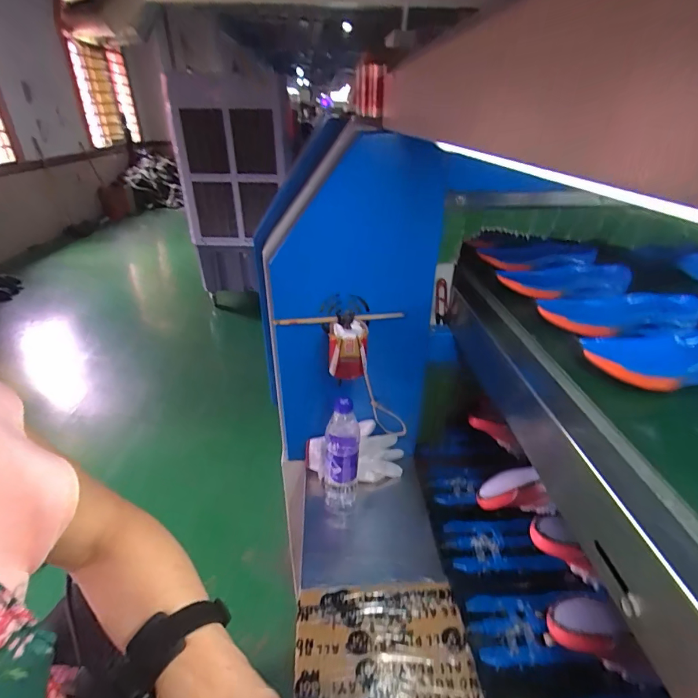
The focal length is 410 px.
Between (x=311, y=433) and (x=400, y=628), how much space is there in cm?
37.6

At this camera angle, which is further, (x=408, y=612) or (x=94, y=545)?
(x=408, y=612)

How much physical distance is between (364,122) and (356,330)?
31.7 centimetres

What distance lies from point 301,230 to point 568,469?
71.3cm

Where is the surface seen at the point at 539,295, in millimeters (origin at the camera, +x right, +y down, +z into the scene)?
(311, -87, 663)

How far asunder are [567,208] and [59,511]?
752 mm

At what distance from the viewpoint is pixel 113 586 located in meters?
0.329

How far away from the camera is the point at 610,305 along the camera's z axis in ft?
1.986

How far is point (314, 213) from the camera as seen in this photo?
74.3cm

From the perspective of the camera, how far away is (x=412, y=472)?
87.5cm

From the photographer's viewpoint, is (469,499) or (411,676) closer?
(411,676)

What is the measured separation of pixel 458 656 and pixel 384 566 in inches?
12.57

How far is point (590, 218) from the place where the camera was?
26.91 inches

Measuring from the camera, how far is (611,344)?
1.694 ft

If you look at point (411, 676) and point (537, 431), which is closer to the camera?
point (411, 676)

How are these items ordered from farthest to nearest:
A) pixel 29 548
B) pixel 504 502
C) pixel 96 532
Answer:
pixel 504 502 → pixel 96 532 → pixel 29 548

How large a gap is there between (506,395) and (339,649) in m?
0.546

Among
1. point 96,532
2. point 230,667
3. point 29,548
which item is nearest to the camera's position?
point 29,548

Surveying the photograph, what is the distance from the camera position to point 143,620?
1.038 ft

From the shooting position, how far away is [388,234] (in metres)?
0.706

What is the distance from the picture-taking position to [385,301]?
0.840 m

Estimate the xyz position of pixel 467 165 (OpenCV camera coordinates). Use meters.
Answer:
(0.162, -0.252, 0.556)

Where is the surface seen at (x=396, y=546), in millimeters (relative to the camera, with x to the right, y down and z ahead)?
(100, 419, 864)
